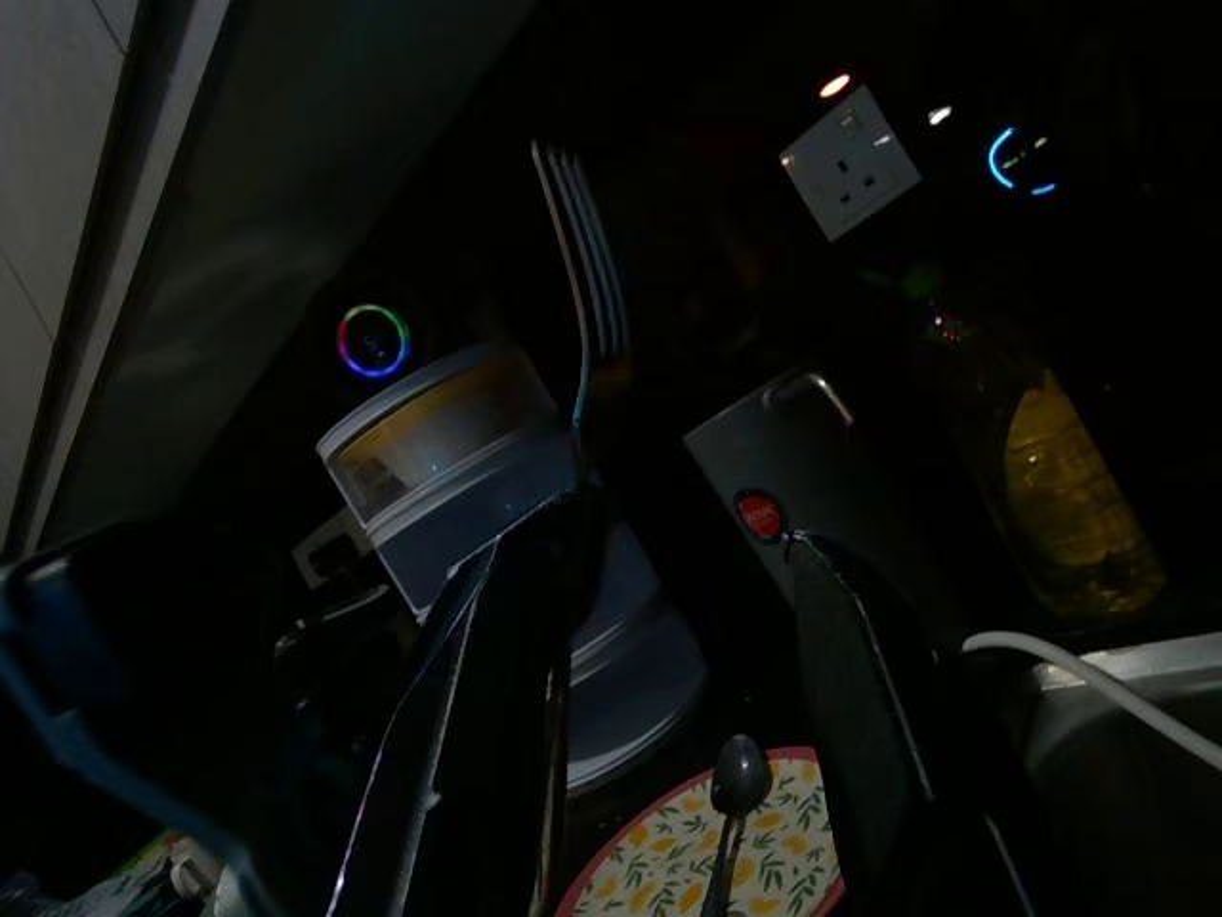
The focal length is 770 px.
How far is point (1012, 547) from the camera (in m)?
0.541
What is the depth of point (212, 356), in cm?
91.9
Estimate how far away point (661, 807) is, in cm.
55.2
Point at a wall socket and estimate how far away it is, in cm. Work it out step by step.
Pixel: (852, 161)
Opposite edges: (800, 195), (894, 133)
Apparent size = sqrt((894 - 800)^2 + (195 - 133)^2) = 113 px
Actual size: about 7.9 cm
Distance from the camera = focal length * actual size / apparent size = 770 * 7.9 / 113 = 53.8 cm
